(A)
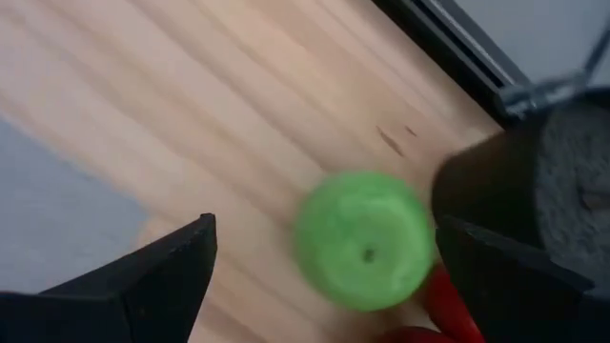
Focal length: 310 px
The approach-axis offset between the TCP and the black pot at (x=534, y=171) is 5cm.
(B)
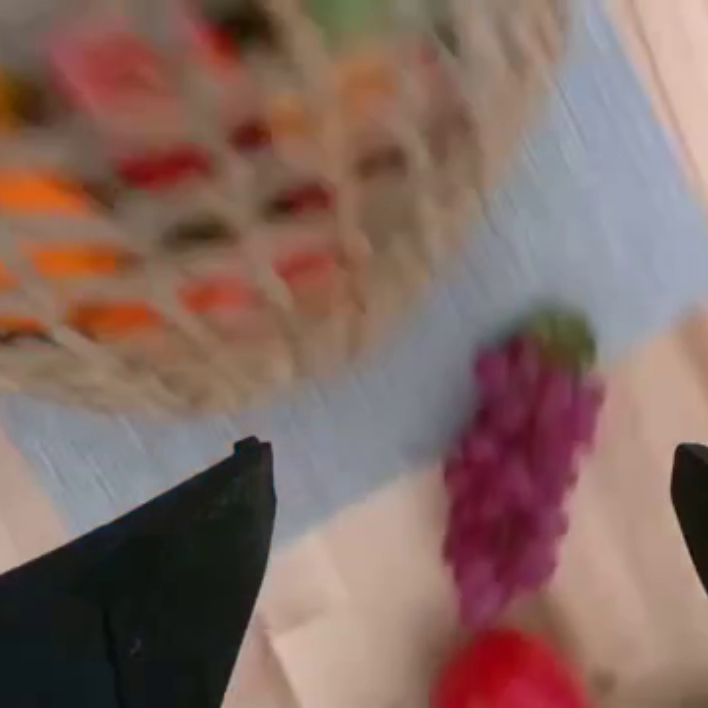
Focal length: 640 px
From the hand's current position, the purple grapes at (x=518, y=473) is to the right.
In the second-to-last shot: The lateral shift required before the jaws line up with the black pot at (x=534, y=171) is 10cm right.
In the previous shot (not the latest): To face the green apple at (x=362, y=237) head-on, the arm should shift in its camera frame down.
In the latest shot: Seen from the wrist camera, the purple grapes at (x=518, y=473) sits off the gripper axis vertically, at 9cm down.
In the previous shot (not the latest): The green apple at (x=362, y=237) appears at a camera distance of 15cm.
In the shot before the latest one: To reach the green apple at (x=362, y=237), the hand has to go right.
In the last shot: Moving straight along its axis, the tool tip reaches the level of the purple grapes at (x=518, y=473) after 15cm.
